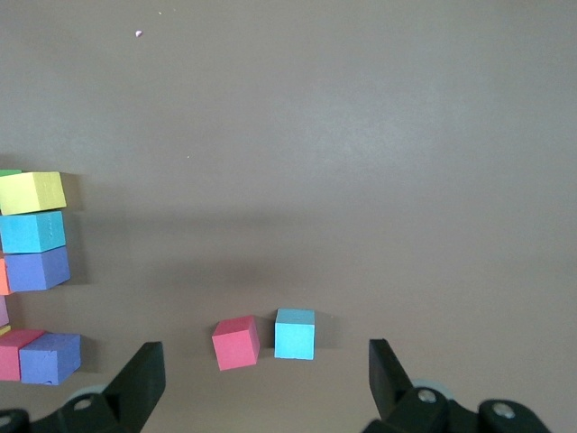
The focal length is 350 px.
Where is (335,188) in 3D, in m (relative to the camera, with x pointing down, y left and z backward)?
(-0.048, -0.073, -0.562)

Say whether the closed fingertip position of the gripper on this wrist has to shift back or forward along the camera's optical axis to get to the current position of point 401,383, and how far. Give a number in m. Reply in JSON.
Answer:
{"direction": "back", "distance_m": 0.050}

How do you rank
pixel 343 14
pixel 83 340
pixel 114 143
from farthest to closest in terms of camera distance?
1. pixel 83 340
2. pixel 114 143
3. pixel 343 14

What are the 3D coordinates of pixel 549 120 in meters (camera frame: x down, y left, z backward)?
(-0.151, -0.401, -0.535)

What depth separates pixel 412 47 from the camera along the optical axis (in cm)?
52.8

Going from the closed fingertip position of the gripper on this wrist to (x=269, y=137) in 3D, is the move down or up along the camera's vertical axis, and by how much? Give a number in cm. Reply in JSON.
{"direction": "up", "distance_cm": 18.7}

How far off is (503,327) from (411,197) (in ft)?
0.904

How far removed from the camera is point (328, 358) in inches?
23.81

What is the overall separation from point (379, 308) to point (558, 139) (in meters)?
0.387

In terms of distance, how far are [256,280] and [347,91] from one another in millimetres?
338

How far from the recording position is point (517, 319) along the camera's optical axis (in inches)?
22.95

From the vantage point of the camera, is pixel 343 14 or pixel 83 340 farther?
pixel 83 340

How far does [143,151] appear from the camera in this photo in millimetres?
564

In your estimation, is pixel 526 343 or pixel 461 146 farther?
pixel 526 343

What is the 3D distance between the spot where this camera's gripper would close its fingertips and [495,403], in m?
0.095

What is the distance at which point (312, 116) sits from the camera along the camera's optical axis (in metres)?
0.547

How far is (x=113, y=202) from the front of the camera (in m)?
0.579

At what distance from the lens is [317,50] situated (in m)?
0.533

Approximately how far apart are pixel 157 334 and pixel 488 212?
0.594m

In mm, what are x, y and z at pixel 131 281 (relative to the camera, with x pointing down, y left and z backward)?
(110, 274, -598)

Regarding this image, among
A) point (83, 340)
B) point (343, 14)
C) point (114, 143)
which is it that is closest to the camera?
point (343, 14)

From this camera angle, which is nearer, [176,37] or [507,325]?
[176,37]

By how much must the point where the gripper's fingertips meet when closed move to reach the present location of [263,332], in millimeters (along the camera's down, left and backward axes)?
(138, 36, -438)

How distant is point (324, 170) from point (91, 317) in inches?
18.82

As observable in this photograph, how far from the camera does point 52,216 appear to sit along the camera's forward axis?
557 millimetres

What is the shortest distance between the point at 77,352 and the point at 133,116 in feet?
1.381

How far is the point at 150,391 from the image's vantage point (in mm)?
134
